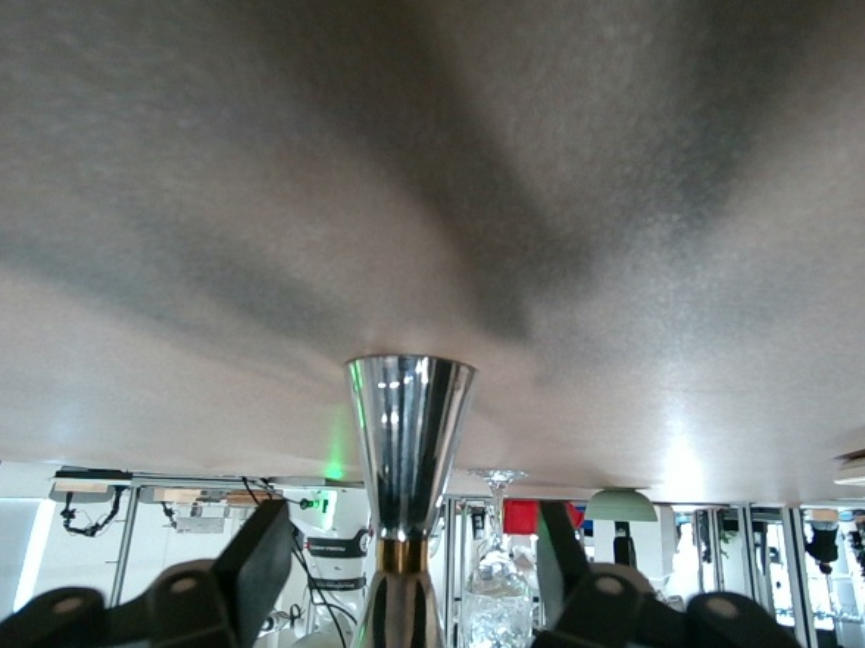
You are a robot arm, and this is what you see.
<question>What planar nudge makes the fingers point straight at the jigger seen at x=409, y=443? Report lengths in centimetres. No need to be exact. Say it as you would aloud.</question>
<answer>Left: zero centimetres, up: three centimetres</answer>
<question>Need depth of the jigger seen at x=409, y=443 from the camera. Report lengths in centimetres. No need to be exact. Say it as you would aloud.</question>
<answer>Sixteen centimetres</answer>
